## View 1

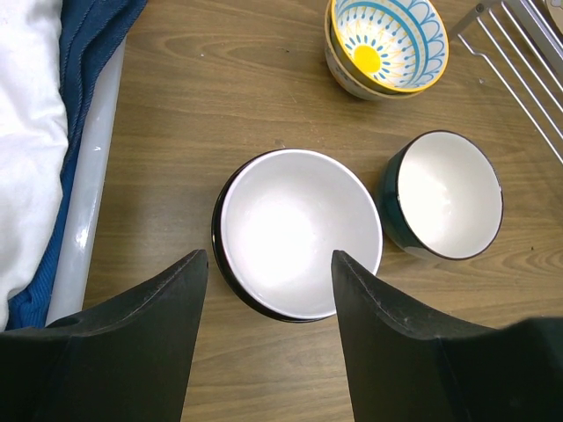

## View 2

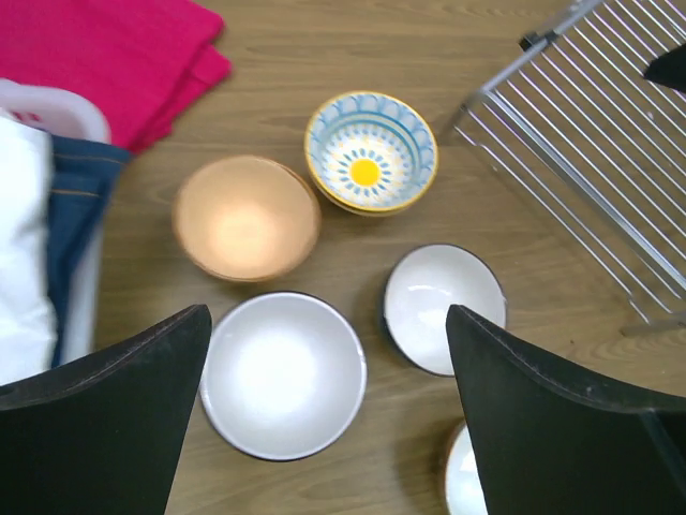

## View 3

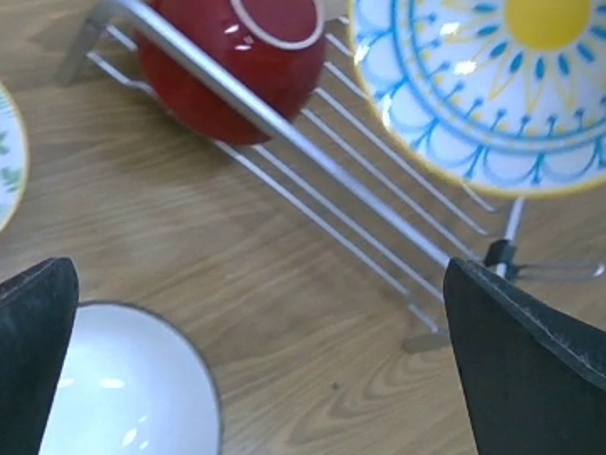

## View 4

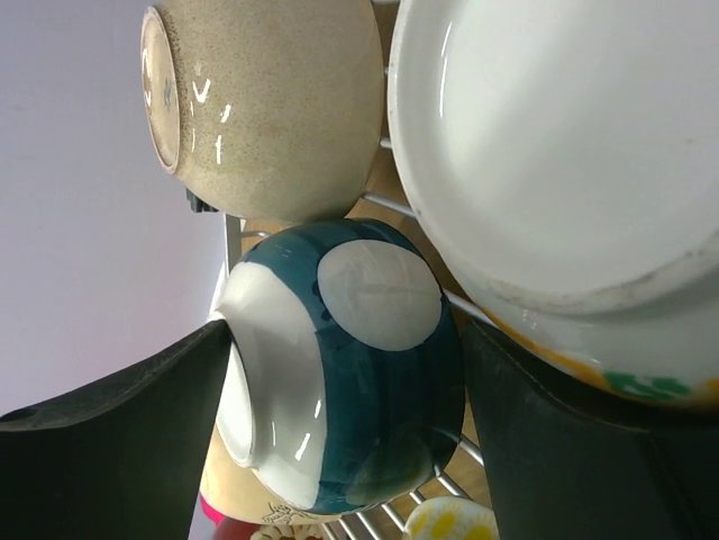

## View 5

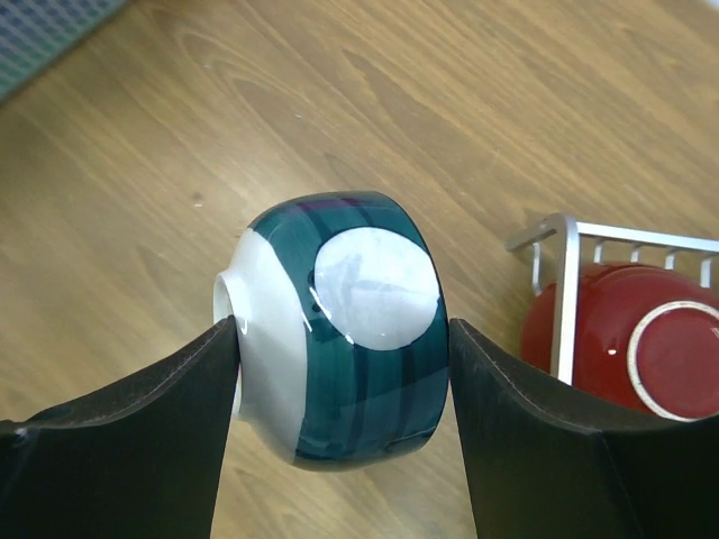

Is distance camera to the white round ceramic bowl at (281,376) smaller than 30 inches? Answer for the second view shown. Yes.
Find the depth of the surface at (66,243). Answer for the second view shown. Approximately 10.0 inches.
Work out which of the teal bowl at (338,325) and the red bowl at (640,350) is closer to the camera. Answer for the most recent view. The teal bowl sits closer.
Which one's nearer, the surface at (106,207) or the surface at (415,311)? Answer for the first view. The closer one is the surface at (415,311).
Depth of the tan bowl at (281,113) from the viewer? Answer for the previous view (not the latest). 5.7 inches from the camera.
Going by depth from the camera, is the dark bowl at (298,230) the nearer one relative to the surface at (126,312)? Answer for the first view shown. No.
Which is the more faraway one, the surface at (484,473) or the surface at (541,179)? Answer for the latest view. The surface at (541,179) lies farther out.
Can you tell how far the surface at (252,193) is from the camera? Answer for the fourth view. About 6.5 inches.
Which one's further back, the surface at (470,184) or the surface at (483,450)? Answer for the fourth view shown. The surface at (483,450).
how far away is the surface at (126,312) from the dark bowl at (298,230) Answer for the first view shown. Roughly 8.4 inches in a straight line.
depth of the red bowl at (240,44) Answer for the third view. 13.2 inches from the camera.
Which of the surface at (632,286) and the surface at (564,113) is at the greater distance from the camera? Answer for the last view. It would be the surface at (564,113).
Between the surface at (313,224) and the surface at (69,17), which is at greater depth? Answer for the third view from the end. The surface at (313,224).
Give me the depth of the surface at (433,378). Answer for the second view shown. Approximately 15.7 inches.
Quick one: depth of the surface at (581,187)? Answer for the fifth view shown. Approximately 13.1 inches.
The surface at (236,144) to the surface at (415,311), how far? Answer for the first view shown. I get 10.1 inches.
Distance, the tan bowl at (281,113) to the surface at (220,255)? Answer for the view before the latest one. My estimate is 16.3 inches.
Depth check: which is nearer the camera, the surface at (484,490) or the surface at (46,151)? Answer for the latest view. I'd say the surface at (484,490).
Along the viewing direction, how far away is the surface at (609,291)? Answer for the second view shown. About 18.4 inches.
